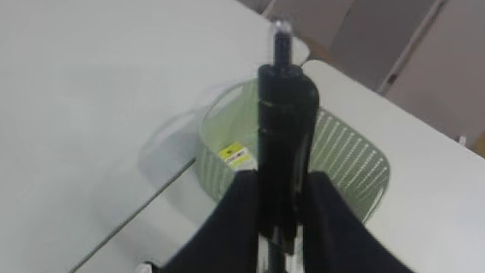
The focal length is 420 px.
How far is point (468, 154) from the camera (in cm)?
68.6
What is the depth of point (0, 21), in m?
0.628
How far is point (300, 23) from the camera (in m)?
1.948
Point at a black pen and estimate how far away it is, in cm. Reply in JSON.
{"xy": [285, 124], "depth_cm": 10.4}
